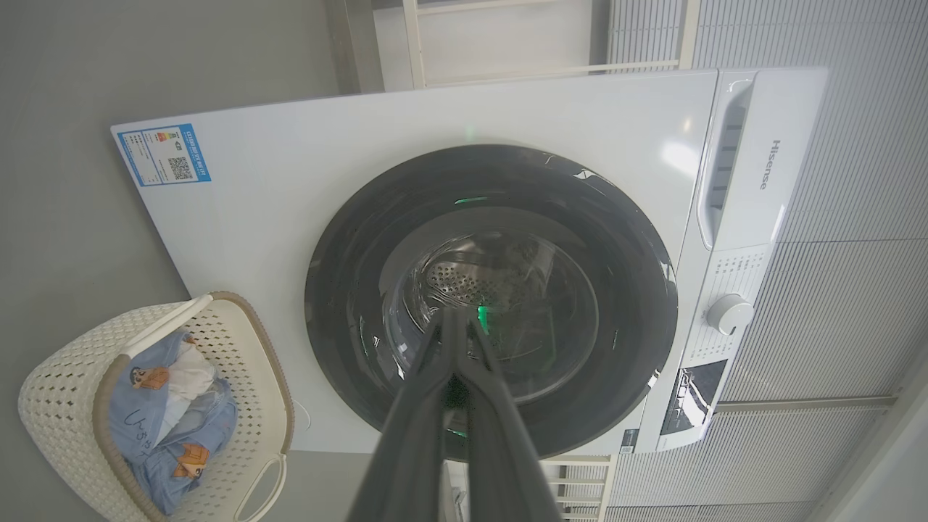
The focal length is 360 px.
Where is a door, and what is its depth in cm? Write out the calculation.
Pixel: (341, 304)
Opposite edges: (310, 264), (673, 324)
Size in the image = sqrt((673 - 310)**2 + (324 - 264)**2) = 368 px
Physical size ~ 45.6 cm
Distance from the camera = focal length * physical size / size in the image = 360 * 45.6 / 368 = 44.6 cm
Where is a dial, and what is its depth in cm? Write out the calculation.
Pixel: (728, 314)
Opposite edges: (718, 330), (742, 298)
Size in the image = sqrt((742 - 718)**2 + (330 - 298)**2) = 40 px
Physical size ~ 5.3 cm
Distance from the camera = focal length * physical size / size in the image = 360 * 5.3 / 40 = 47.7 cm
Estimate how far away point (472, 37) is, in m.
1.184
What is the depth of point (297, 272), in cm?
47.0
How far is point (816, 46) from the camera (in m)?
1.066
